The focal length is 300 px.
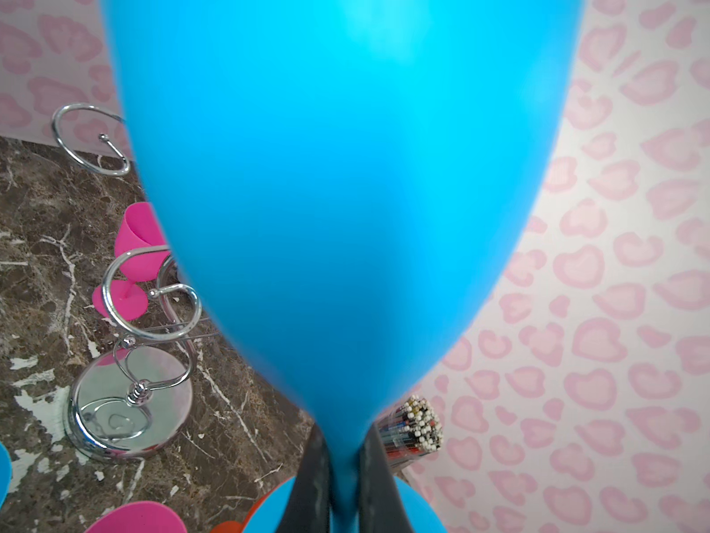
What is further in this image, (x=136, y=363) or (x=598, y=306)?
(x=598, y=306)

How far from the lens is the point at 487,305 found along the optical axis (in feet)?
1.974

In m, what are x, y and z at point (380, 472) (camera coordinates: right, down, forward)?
(0.006, 0.046, 0.071)

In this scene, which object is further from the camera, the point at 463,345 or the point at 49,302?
the point at 463,345

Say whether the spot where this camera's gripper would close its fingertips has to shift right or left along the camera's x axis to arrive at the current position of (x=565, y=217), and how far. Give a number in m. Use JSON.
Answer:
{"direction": "right", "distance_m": 0.369}

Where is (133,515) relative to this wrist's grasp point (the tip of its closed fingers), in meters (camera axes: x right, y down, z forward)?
(-0.167, 0.131, 0.129)

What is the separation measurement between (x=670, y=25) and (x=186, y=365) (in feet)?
2.885

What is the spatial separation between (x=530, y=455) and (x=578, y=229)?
1.313 feet

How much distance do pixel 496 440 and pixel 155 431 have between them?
1.970 feet

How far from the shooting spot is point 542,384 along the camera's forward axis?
56.7 centimetres

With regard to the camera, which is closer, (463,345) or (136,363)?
(136,363)

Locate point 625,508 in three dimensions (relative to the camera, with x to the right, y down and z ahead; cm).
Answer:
(45.1, 37.9, 52.1)

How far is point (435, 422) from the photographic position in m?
0.511

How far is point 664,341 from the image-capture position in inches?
19.22

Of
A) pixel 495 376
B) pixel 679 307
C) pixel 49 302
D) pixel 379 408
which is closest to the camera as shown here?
pixel 379 408

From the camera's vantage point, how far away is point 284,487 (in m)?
0.067

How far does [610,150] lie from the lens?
1.654 ft

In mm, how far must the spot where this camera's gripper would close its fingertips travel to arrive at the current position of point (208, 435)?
443

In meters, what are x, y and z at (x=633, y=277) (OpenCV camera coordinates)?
(0.444, 0.016, 0.501)

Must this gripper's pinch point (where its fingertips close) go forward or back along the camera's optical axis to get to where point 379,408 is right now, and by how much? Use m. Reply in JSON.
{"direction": "back", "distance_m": 0.017}

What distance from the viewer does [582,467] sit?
544mm

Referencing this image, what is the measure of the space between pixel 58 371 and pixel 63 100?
0.523 metres

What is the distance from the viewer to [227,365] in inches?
20.71

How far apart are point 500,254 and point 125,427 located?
1.529 ft

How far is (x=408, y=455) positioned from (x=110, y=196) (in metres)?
0.716

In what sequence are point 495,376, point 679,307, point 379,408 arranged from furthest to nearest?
point 495,376, point 679,307, point 379,408

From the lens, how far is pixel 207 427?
0.439 m
